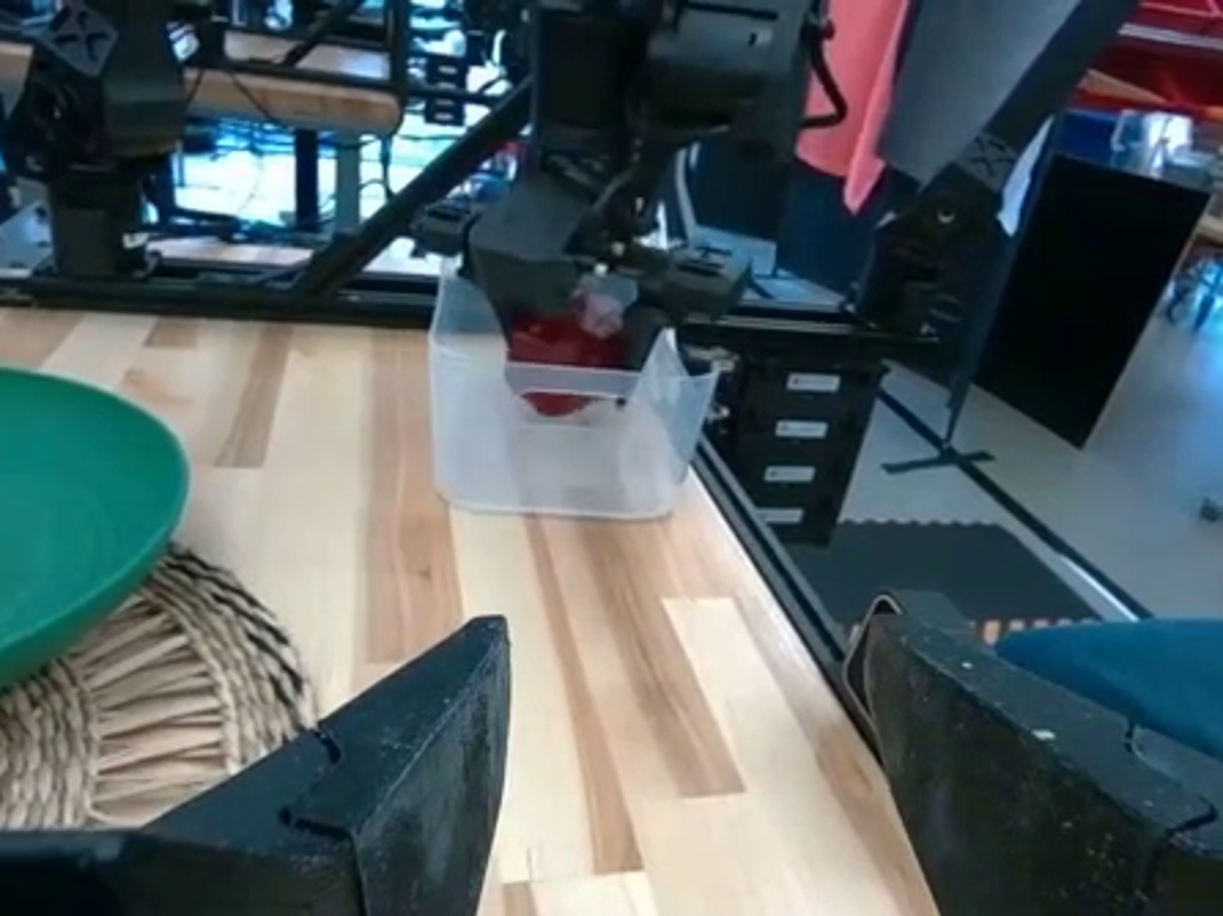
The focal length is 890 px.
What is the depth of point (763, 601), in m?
0.409
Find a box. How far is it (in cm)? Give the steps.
Pixel: (590, 464)
Opposite edges: (432, 383), (691, 454)
Span in pixels = sqrt((691 - 432)**2 + (454 - 383)**2) = 269 px
True span ~ 13.1 cm
Distance from the camera = focal length * true span / span in pixels = 890 * 13.1 / 269 = 43.3 cm
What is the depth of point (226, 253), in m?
0.678
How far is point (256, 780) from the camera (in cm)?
6.5
